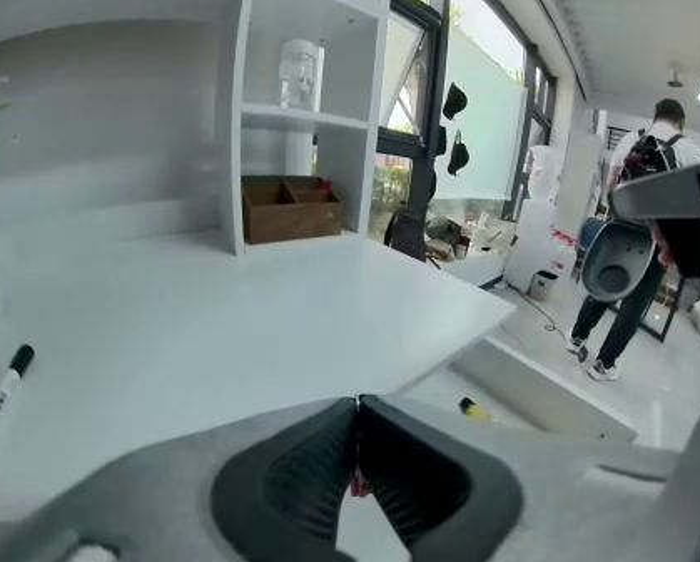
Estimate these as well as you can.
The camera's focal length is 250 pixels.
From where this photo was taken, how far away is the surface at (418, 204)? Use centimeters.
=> approximately 155.8 cm
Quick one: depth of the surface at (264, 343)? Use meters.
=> approximately 0.230 m
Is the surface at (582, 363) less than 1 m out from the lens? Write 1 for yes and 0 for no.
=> 0
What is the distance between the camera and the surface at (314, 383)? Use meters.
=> approximately 0.192 m
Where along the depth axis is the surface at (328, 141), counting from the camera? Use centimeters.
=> approximately 59.2 cm
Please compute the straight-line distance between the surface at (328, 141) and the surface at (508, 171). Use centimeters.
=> approximately 261.1 cm
